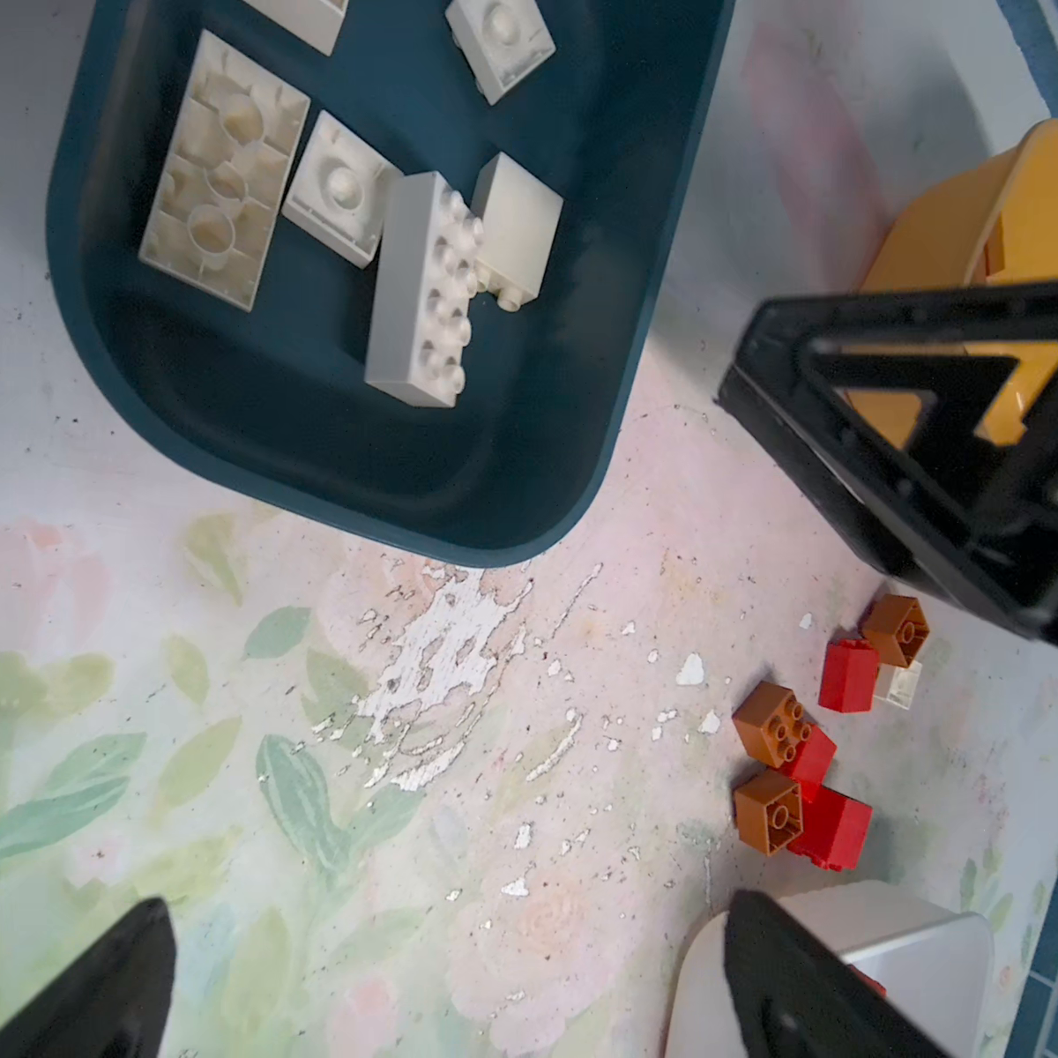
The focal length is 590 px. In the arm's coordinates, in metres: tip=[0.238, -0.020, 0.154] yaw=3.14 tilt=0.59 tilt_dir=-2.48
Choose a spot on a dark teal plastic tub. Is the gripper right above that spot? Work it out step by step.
Dark teal plastic tub: pixel (243, 391)
Spot straight below the gripper: (270, 668)
Offset right in the picture ≈ -0.006 m
Offset up in the picture ≈ 0.093 m
Picture right, in the arm's axes = (cos(yaw), sin(yaw)) = (cos(3.14), sin(3.14)) = (-1.000, 0.002)
Picture up, in the arm's axes = (-sin(yaw), cos(yaw)) = (-0.002, -1.000)
Move = offset right × picture right + offset up × picture up = -0.006 × (-1.000, 0.002) + 0.093 × (-0.002, -1.000) = (0.006, -0.093) m
Goal = tip + move = (0.238, -0.020) + (0.006, -0.093) = (0.244, -0.113) m
Length of the move = √(0.006² + (-0.093)²) = 0.093 m
Lined up (within 0.02 m)? 0.093 ≥ 0.02, so no
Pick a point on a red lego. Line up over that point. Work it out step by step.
Red lego: pixel (837, 817)
Spot straight below the gripper: (270, 668)
Offset right in the picture ≈ 0.318 m
Offset up in the picture ≈ -0.120 m
Picture right, in the arm's axes = (cos(yaw), sin(yaw)) = (cos(3.14), sin(3.14)) = (-1.000, 0.002)
Picture up, in the arm's axes = (-sin(yaw), cos(yaw)) = (-0.002, -1.000)
Move = offset right × picture right + offset up × picture up = 0.318 × (-1.000, 0.002) + (-0.120) × (-0.002, -1.000) = (-0.318, 0.121) m
Goal = tip + move = (0.238, -0.020) + (-0.318, 0.121) = (-0.080, 0.101) m
Length of the move = √((-0.318)² + 0.121²) = 0.340 m
Already lined up (within 0.02 m)? 0.340 ≥ 0.02, so no
